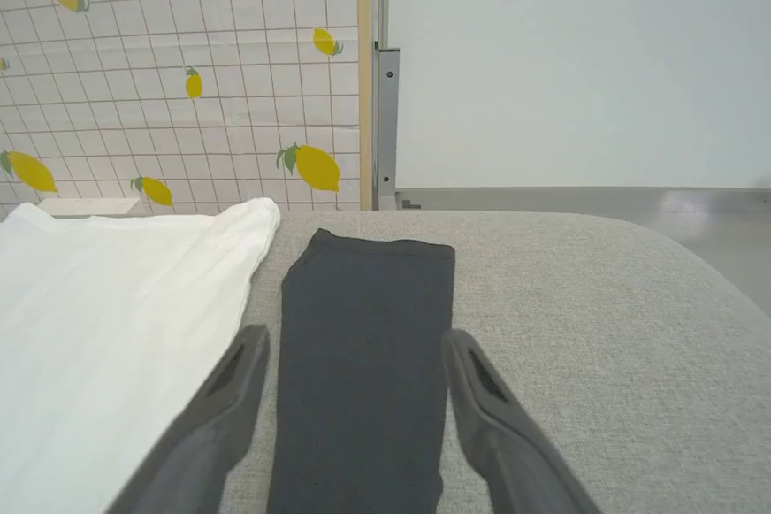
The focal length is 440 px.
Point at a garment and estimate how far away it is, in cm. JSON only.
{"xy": [368, 288], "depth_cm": 26.9}
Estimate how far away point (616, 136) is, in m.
0.865
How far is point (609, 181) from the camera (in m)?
0.924
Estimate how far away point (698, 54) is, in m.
0.759
